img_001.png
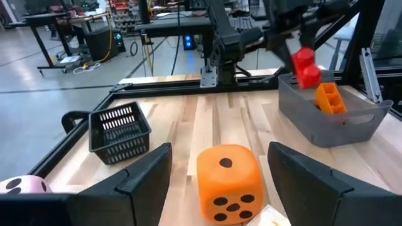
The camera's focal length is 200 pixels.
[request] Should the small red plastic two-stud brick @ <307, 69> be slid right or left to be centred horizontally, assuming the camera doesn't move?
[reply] left
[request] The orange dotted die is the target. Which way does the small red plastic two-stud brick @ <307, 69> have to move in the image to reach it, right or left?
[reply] left
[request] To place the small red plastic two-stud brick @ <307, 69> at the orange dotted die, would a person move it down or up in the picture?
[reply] down
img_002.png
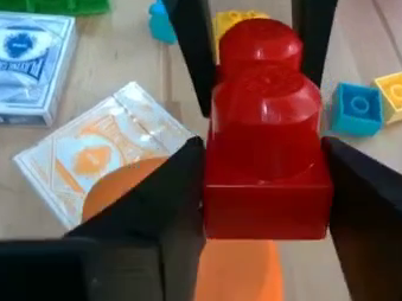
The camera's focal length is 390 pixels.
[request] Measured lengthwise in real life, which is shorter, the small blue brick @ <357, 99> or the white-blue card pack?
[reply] the small blue brick
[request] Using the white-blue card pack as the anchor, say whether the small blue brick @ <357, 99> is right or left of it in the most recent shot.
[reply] right
